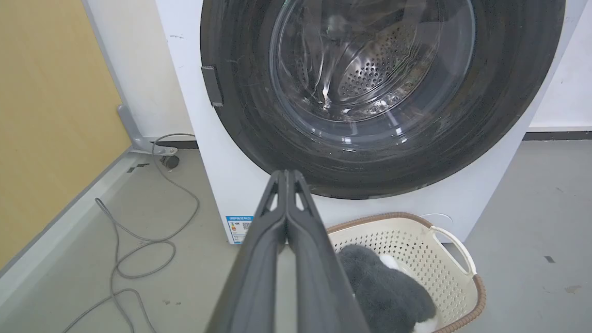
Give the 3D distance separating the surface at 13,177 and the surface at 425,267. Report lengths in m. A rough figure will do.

~1.06 m.

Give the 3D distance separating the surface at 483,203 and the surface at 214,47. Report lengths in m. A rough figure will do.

~0.63 m.

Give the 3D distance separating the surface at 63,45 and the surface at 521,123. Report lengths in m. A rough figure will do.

~1.19 m.

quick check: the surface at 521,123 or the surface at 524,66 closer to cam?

The surface at 524,66.

